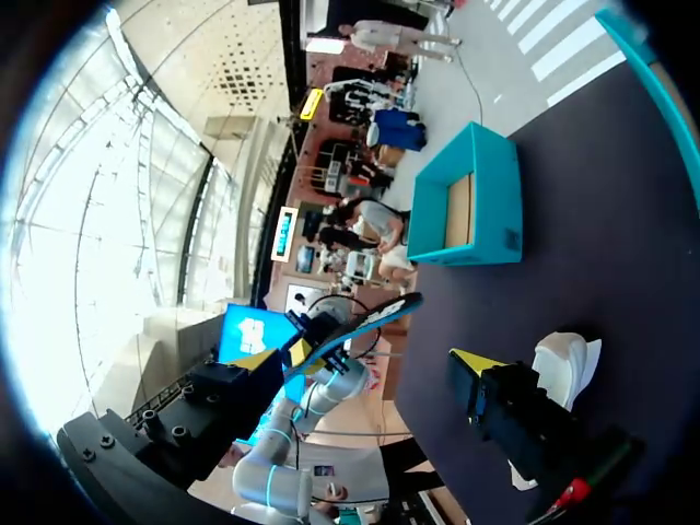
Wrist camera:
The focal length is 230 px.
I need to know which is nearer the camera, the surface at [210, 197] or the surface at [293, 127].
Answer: the surface at [210, 197]
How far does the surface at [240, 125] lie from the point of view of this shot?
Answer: 4.73 meters
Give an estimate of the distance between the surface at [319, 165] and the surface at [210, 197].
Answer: 3.41 meters
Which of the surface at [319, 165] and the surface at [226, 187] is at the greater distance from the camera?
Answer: the surface at [319, 165]
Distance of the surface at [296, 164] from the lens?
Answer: 6.53 meters
